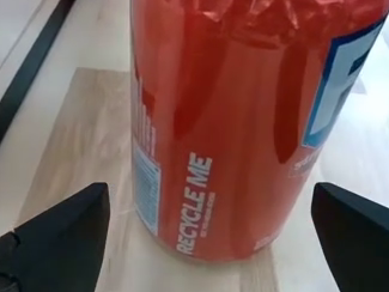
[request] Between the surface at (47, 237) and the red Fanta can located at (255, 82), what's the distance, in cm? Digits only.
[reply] 5.4
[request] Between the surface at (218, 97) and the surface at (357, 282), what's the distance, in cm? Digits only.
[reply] 5.2
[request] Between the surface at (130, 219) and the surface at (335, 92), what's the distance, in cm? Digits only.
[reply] 10.0
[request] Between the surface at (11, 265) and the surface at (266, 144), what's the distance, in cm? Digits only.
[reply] 6.7
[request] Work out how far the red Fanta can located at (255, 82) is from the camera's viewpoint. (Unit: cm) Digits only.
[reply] 8.8
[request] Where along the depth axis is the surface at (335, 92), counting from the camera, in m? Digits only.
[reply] 0.096
